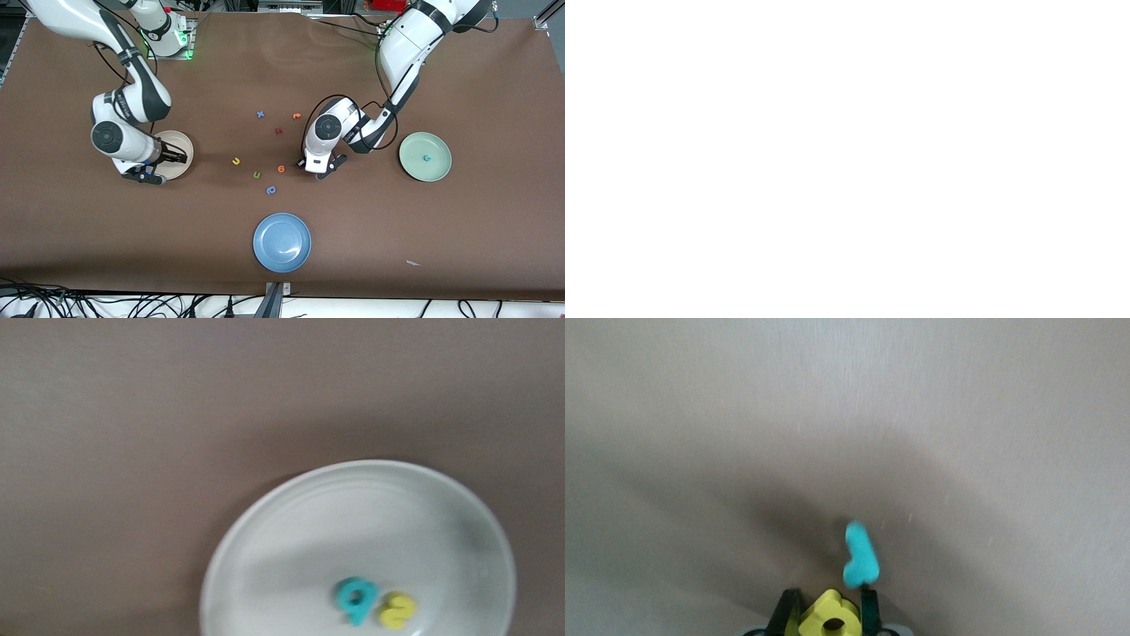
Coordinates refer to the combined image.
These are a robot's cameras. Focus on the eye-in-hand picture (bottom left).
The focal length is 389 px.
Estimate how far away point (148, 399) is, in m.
0.228
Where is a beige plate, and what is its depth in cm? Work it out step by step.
Position in the image: (266, 575)
Endpoints: (200, 623), (514, 568)
Span in the image = √((514 - 200)² + (623 - 568)²) = 319 px
Physical span ≈ 19.9 cm
Distance = focal length · physical span / span in the image = 389 · 19.9 / 319 = 24.3 cm
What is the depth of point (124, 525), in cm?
25.0
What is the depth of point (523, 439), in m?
0.241
